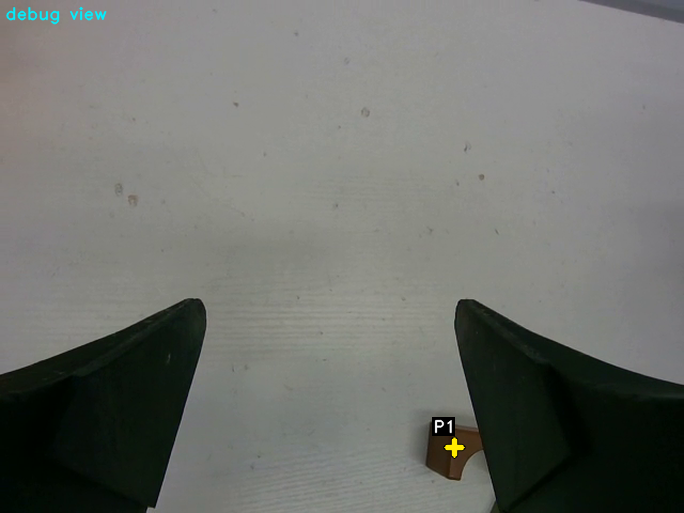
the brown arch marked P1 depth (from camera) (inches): 10.1
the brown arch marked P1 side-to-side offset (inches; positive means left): -2.9
